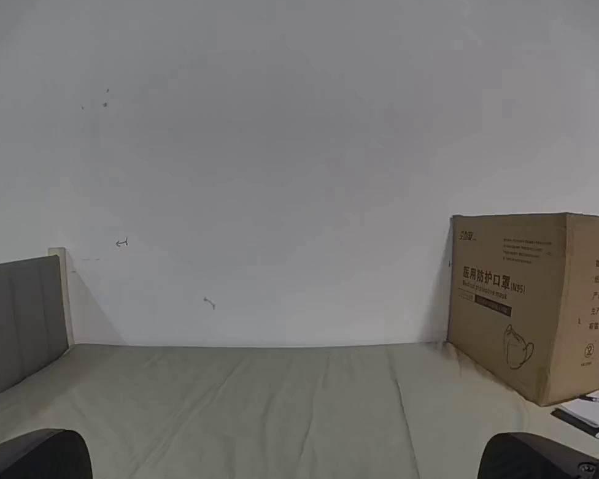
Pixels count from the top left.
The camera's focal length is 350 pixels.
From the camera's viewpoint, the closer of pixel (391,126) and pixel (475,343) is pixel (475,343).
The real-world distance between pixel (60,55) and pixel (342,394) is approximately 1667 millimeters.
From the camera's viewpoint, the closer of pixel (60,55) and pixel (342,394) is pixel (342,394).
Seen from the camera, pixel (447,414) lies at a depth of 704 millimeters.
